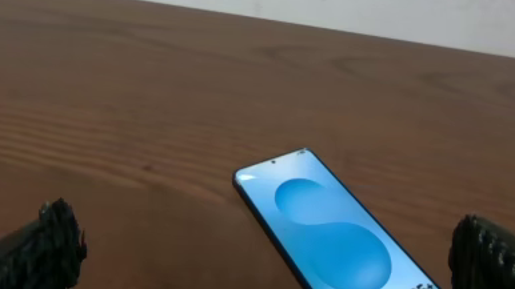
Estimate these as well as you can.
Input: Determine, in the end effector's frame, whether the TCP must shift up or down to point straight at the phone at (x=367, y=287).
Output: down
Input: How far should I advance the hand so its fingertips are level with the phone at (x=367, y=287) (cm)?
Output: 11.3cm
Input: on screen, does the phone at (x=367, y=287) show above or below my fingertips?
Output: below
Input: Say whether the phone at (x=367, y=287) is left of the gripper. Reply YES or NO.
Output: NO
